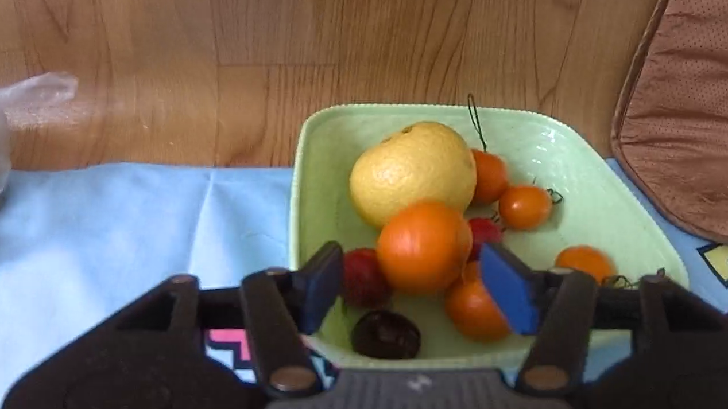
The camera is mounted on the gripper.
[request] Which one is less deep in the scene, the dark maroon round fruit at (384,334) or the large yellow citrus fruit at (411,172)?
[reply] dark maroon round fruit
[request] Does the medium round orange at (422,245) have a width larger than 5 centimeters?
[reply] no
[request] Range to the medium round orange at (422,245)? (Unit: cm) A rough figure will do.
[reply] 16
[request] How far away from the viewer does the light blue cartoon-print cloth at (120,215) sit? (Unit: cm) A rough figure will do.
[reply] 21
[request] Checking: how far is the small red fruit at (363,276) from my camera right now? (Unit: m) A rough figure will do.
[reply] 0.17
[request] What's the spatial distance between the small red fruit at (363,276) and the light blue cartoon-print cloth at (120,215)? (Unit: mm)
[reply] 162
